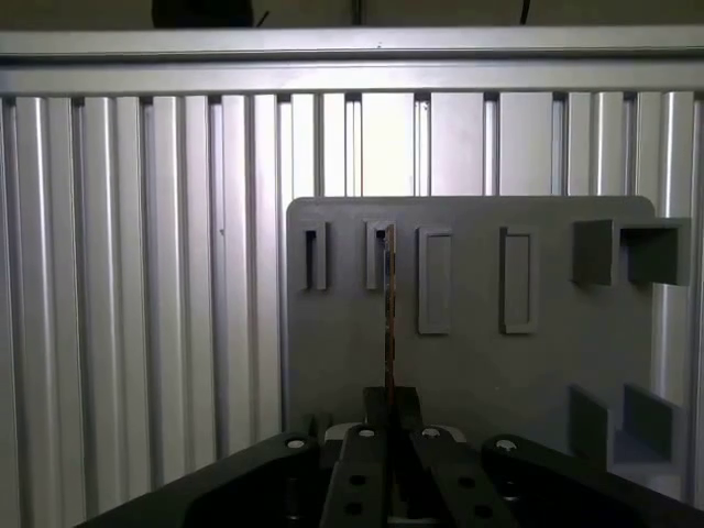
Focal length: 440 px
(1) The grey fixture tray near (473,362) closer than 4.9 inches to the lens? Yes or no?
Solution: no
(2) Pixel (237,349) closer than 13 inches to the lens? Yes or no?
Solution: yes
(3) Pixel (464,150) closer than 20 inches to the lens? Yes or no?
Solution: yes
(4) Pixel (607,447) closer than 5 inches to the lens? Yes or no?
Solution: no
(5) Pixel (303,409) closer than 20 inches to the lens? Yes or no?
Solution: yes
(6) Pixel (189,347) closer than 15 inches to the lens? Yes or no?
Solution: yes
